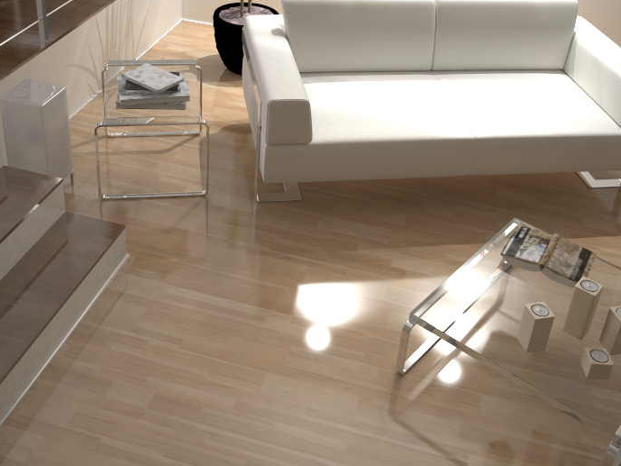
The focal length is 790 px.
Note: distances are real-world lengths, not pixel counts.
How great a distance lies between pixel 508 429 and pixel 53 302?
4.97ft

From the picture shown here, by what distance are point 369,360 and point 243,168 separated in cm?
125

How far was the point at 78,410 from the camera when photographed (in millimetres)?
2521

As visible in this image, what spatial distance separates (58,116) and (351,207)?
1.29m

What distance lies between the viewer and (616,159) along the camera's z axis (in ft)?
11.4

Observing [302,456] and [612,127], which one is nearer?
[302,456]

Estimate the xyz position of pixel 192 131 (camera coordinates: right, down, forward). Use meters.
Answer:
(-0.58, -0.50, 3.87)

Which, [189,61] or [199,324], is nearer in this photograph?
[199,324]

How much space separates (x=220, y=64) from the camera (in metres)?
4.52

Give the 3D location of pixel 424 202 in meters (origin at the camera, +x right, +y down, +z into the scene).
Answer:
(0.51, -0.14, 3.55)

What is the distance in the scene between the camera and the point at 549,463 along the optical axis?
8.21 feet

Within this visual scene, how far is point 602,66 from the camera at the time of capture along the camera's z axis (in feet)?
11.7

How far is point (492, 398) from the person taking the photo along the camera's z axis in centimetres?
268

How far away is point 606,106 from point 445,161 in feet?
2.76

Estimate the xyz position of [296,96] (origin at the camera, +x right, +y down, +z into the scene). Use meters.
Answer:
(-0.05, -0.53, 3.03)

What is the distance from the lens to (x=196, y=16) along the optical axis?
4974 millimetres

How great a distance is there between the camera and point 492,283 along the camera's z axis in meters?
2.75

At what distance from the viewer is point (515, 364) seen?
2459mm

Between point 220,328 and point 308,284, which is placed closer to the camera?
point 220,328

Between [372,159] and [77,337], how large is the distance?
1324mm

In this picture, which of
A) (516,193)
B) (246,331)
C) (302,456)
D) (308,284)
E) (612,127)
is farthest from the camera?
(516,193)

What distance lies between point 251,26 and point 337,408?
181cm

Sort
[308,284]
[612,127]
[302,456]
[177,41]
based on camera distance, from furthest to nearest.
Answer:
[177,41] → [612,127] → [308,284] → [302,456]
